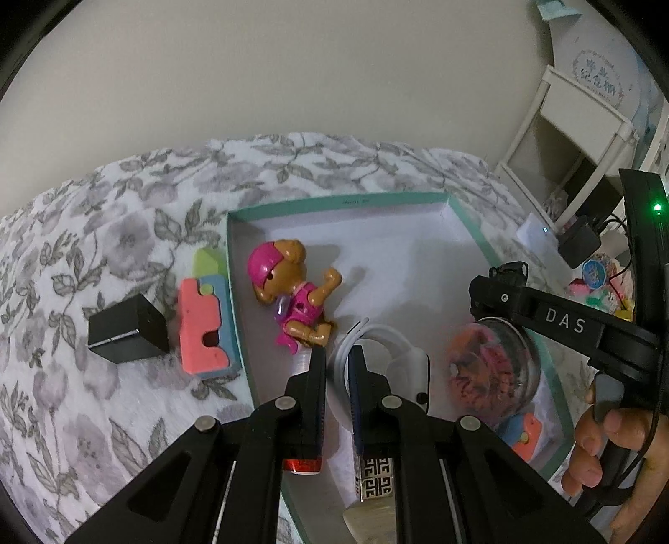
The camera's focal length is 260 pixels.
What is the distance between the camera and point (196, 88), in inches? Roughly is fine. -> It's 9 inches away.
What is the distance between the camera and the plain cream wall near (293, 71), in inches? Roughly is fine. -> It's 10 inches away.
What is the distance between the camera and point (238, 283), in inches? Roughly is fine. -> It's 7 inches away.
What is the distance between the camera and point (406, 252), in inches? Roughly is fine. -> It's 9 inches away.
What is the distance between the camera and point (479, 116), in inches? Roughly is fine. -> It's 14 inches away.
